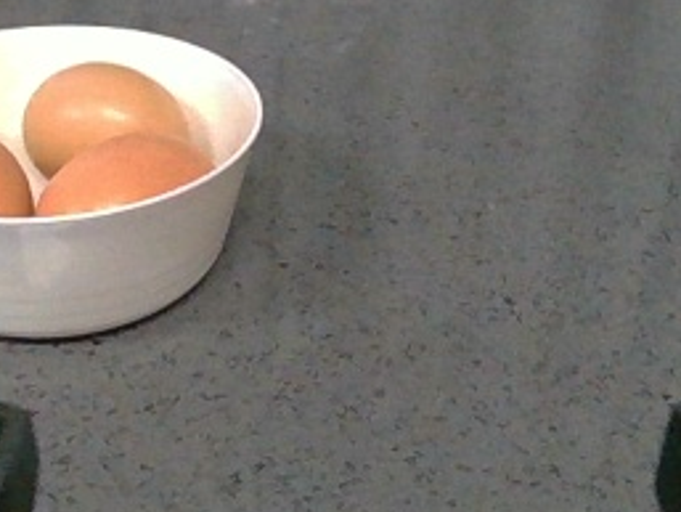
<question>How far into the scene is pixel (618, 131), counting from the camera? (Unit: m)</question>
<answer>0.406 m.</answer>
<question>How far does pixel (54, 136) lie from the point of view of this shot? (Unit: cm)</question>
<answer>30.5 cm.</answer>
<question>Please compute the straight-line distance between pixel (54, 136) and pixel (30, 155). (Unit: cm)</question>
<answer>1.6 cm.</answer>
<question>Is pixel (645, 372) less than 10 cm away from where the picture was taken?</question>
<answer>No.</answer>
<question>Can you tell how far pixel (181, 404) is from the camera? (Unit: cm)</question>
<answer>26.1 cm.</answer>
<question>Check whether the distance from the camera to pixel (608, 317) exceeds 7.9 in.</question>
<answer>Yes.</answer>
